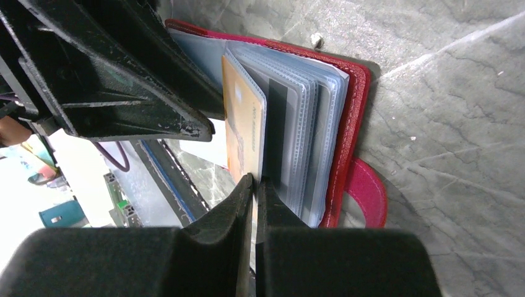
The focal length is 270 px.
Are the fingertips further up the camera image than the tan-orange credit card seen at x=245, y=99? no
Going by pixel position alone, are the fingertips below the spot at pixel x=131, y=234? no
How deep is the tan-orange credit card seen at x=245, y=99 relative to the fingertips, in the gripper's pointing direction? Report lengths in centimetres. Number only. 1.8
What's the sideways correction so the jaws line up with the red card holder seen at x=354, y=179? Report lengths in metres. right: 0.046
